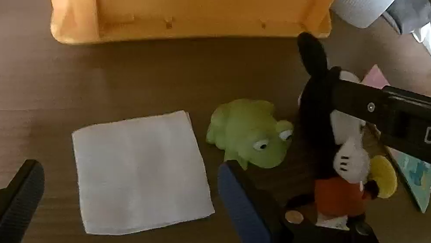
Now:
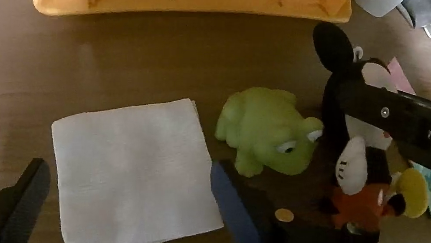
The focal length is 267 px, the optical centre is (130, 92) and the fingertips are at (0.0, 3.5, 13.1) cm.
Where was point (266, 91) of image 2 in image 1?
[248, 102]
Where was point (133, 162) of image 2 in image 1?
[140, 163]
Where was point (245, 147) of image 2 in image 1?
[230, 147]
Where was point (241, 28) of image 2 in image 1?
[228, 49]
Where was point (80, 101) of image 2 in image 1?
[94, 115]
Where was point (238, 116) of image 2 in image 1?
[223, 123]
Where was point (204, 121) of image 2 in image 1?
[196, 129]
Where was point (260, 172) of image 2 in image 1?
[246, 168]
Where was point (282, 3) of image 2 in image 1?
[265, 25]
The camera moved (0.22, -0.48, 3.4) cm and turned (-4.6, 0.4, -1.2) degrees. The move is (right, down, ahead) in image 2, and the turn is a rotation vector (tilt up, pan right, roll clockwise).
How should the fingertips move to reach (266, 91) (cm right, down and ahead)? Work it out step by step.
Same point in image 1: (248, 102)
Lens distortion: too large to triangulate
Estimated depth ≈ 13.7 cm
Right of the camera ≈ 7.7 cm
Down from the camera ≈ 0.0 cm
Offset = (right, down, depth) - fingertips = (7.7, 0.0, 13.7) - (0.0, 3.5, 13.1) = (7.7, -3.5, 0.6) cm
Between the fingers? no
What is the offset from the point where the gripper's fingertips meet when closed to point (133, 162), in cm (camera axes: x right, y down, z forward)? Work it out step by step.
Same point in image 1: (140, 163)
Lens distortion: small
With the camera's turn undone = (140, 163) rotated by (4.6, -0.4, 1.2) degrees = (137, 141)
Shift in y = 141 - 162 = -21 px
Pixels from centre = 141 - 92 = 49 px
Depth = (focal length × move down - pixels from centre × move ahead) / shift = (267 × (-0.48) - 49 × 3.4) / (-21) = (-128.16 - 166.6) / (-21) = -294.76 / (-21) = 14.0 cm
Right of the camera = (x - centre x) × depth / focal length = (133 - 130) × 14.0 / 267 = 0.2 cm
Down from the camera = (y - centre y) × depth / focal length = (162 - 92) × 14.0 / 267 = 3.7 cm
Offset = (right, down, depth) - fingertips = (0.2, 3.7, 14.0) - (0.0, 3.5, 13.1) = (0.2, 0.2, 0.9) cm
Between the fingers? maybe
